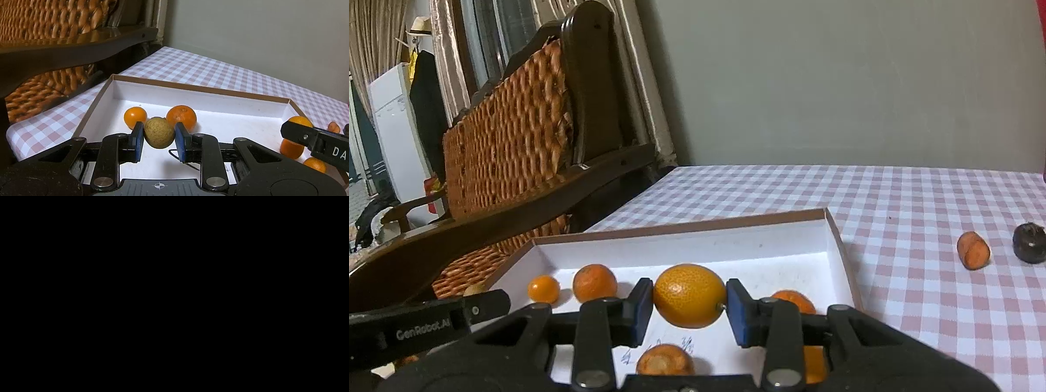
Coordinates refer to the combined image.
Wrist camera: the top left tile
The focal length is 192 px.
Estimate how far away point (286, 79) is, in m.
0.53
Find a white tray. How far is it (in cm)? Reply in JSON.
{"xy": [213, 94], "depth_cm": 30.4}
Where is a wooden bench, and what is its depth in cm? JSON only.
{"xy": [52, 6], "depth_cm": 60.3}
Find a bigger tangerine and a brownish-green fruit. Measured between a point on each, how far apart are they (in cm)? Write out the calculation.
Bigger tangerine: pixel (181, 117), depth ≈ 24.6 cm
Brownish-green fruit: pixel (159, 133), depth ≈ 13.3 cm
Difference in the image plane ≈ 3.0 cm
Depth difference = 24.6 − 13.3 = 11.3 cm
Total distance = √(difference in the image plane² + depth difference²) = √(3.0² + 11.3²) = 11.7 cm
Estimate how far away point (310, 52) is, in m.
0.47
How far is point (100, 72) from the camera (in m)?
0.53
